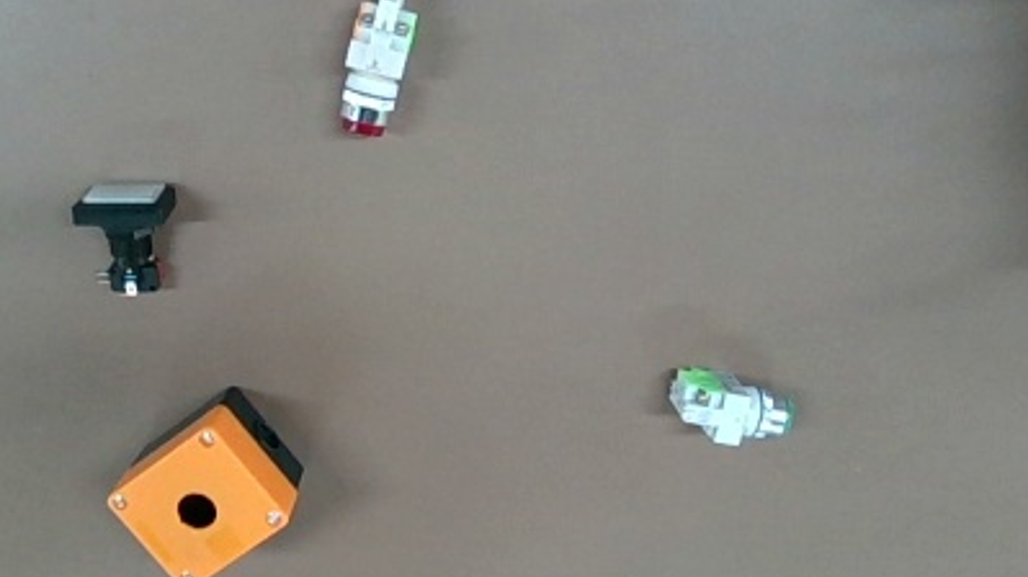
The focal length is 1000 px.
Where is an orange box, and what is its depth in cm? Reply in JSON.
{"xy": [212, 488], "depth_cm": 54.4}
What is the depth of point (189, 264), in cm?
58.4
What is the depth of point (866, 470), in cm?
59.3
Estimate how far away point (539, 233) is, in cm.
57.0
